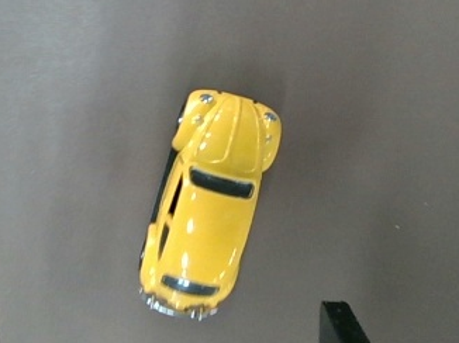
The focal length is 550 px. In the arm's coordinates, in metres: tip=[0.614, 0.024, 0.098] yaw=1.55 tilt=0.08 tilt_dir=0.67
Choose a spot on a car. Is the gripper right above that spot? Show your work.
Car: at (211, 203)
Where the gripper would land: (161, 231)
Error right in the image ~ 0.021 m
Error up in the image ~ 0.014 m
Image right, in the arm's axes = (cos(yaw), sin(yaw)) = (cos(1.55), sin(1.55)) = (0.021, 1.000)
Image up, in the arm's axes = (-sin(yaw), cos(yaw)) = (-1.000, 0.021)
Move = error right * image right + error up * image up = 0.021 * (0.021, 1.000) + 0.014 * (-1.000, 0.021) = (-0.014, 0.021) m
New position = tip + move = (0.614, 0.024) + (-0.014, 0.021) = (0.600, 0.045) m
Distance to move = sqrt((-0.014)**2 + 0.021**2) = 0.025 m
Lined up (within 0.02 m)? 0.025 >= 0.02, so no
